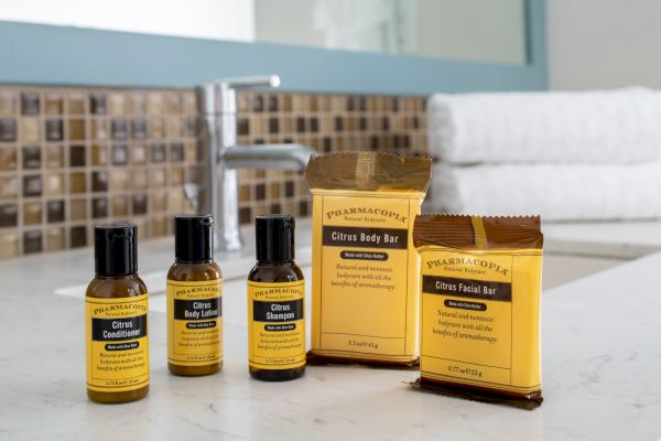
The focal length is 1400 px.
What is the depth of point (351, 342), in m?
0.660
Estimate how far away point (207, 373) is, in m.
0.643
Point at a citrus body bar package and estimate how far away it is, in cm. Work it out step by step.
Pixel: (366, 256)
Opposite edges: (364, 362), (368, 152)
Span in the image = √((368 - 364)² + (362 - 152)²) = 210 px
Actual span ≈ 9.8 cm
Depth = focal length · actual span / span in the image = 1400 · 9.8 / 210 = 65.3 cm
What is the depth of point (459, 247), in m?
0.614
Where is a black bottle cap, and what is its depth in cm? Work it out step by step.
Pixel: (116, 249)
Opposite edges: (115, 275), (116, 224)
Span in the image = √((116 - 115)² + (275 - 224)²) = 51 px
Actual span ≈ 2.2 cm
Depth = focal length · actual span / span in the image = 1400 · 2.2 / 51 = 60.4 cm
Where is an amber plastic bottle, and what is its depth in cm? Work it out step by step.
Pixel: (116, 319)
Opposite edges: (116, 226), (116, 402)
Span in the image = 402 - 226 = 176 px
Actual span ≈ 7.6 cm
Depth = focal length · actual span / span in the image = 1400 · 7.6 / 176 = 60.5 cm
